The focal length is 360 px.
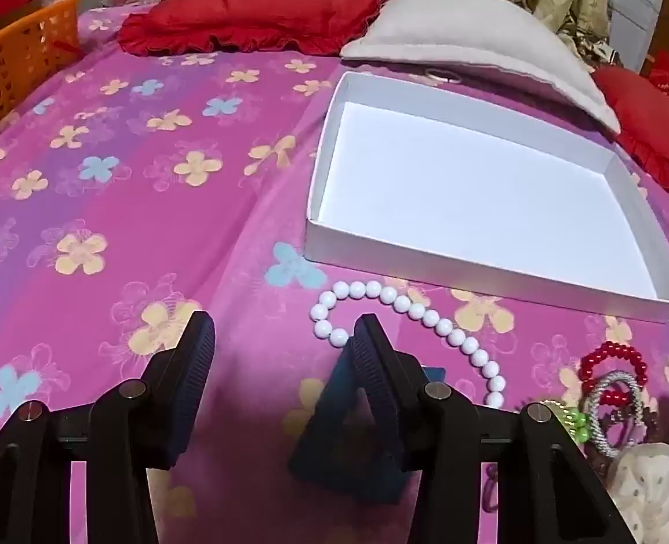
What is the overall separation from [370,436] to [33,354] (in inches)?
7.15

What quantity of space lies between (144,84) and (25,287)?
0.278 meters

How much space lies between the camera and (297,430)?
15.3 centimetres

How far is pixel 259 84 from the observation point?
13.15 inches

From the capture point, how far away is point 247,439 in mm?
147

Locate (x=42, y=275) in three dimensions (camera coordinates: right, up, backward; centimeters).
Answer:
(-18.5, -0.7, -17.3)

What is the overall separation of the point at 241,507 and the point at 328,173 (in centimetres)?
22.0

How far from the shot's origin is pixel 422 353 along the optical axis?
18.4cm

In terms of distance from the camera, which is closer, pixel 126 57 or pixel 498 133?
pixel 498 133

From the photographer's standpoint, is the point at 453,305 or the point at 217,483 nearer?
the point at 217,483

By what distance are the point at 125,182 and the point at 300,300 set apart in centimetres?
16.3

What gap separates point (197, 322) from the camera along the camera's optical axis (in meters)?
0.109

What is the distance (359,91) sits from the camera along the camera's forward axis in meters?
0.315

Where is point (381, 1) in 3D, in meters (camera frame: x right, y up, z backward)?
(0.080, 0.364, -0.385)

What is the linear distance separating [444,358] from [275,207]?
0.138 metres

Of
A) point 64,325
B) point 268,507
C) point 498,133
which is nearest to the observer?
point 268,507

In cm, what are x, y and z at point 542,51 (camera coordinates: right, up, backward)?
(29.6, 27.9, -35.4)

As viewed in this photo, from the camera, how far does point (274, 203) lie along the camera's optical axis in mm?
226

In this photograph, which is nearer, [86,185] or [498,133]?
[86,185]

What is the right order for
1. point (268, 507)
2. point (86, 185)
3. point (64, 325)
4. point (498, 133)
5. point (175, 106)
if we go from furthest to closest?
point (498, 133) > point (175, 106) > point (86, 185) > point (64, 325) > point (268, 507)

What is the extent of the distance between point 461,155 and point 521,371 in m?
0.194

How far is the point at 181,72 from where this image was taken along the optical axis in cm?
34.4

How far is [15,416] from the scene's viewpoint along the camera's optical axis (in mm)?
54
